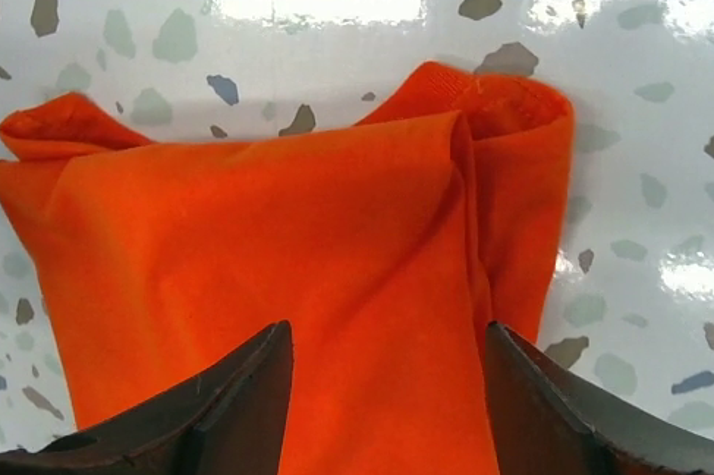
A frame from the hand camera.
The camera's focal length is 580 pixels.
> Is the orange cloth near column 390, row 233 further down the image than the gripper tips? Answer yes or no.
no
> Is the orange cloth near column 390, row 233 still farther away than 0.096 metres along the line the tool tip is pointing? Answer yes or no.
no
